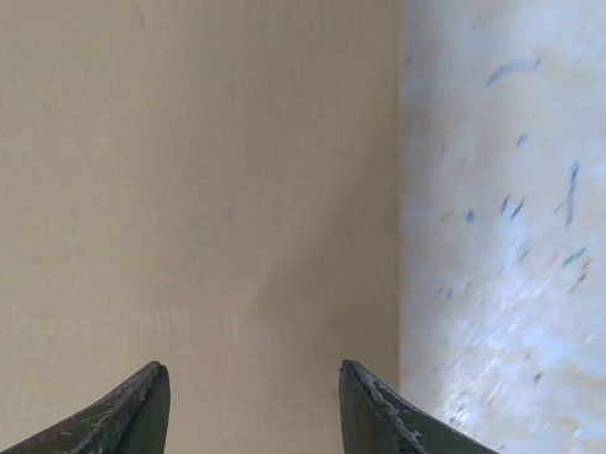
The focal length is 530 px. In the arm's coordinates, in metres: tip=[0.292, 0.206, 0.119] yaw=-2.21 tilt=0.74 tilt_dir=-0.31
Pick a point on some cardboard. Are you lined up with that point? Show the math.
Cardboard: at (142, 146)
Spot straight below the gripper: (318, 304)
Error right in the image: about -0.085 m
Error up in the image: about 0.073 m
Image right, in the arm's axes = (cos(yaw), sin(yaw)) = (cos(-2.21), sin(-2.21)) = (-0.597, -0.803)
Image up, in the arm's axes = (-sin(yaw), cos(yaw)) = (0.803, -0.597)
Move = error right * image right + error up * image up = -0.085 * (-0.597, -0.803) + 0.073 * (0.803, -0.597) = (0.109, 0.025) m
Goal = tip + move = (0.292, 0.206) + (0.109, 0.025) = (0.401, 0.231) m
Distance to move = sqrt(0.109^2 + 0.025^2) = 0.112 m
Lined up (within 0.02 m)? 0.112 >= 0.02, so no
